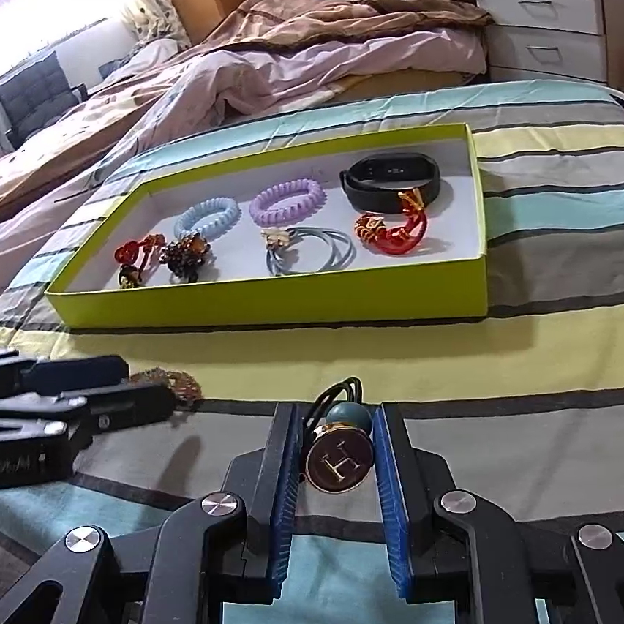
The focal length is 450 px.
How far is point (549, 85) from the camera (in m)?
0.372
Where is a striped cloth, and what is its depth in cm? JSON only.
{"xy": [619, 389], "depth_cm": 14.9}
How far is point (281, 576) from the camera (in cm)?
7.0
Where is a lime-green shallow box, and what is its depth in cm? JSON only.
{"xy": [440, 280], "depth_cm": 18.6}
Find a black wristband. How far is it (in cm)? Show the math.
Location: (371, 175)
Edges: (342, 186), (440, 181)
Apparent size = √((440 - 342)² + (186 - 181)²) = 98 px
True size ≈ 6.2 cm
Distance = focal length × true size / apparent size = 450 × 6.2 / 98 = 28.5 cm
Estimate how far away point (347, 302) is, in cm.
20.6
